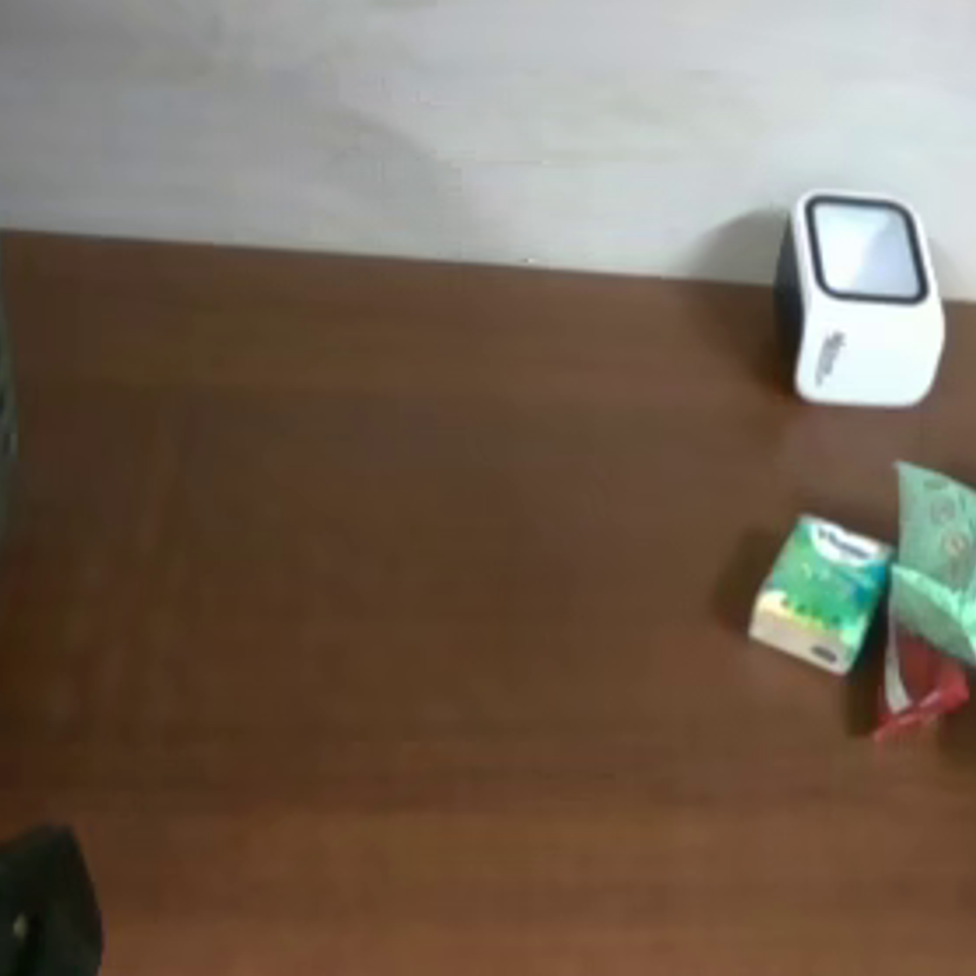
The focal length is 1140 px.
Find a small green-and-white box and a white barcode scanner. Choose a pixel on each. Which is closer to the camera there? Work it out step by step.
Small green-and-white box: at (820, 596), depth ≈ 54.4 cm
White barcode scanner: at (858, 299), depth ≈ 69.0 cm
Depths: 54.4 < 69.0
Closer to the camera: small green-and-white box
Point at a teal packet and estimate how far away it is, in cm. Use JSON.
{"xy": [960, 603], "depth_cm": 50.6}
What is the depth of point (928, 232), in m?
0.801
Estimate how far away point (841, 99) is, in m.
0.729
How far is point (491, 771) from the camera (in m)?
0.478
